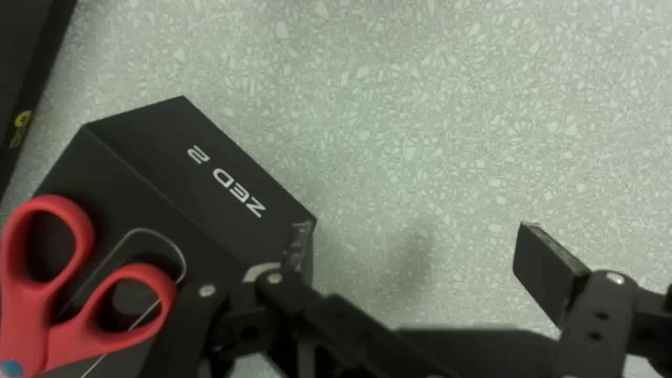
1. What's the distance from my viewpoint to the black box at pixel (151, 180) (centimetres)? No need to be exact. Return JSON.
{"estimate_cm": 14}
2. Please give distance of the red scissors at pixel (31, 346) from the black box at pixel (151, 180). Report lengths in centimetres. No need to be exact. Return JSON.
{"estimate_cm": 10}
